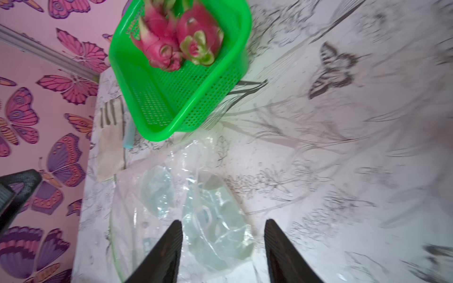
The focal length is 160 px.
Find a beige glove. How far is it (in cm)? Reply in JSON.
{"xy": [111, 153], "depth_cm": 48.8}
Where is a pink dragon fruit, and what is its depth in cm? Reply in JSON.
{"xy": [199, 31], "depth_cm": 27.7}
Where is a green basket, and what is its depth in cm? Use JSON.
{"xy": [172, 100], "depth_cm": 40.7}
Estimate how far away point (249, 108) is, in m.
0.302
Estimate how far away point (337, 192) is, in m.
0.216
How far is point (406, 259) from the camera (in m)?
0.177
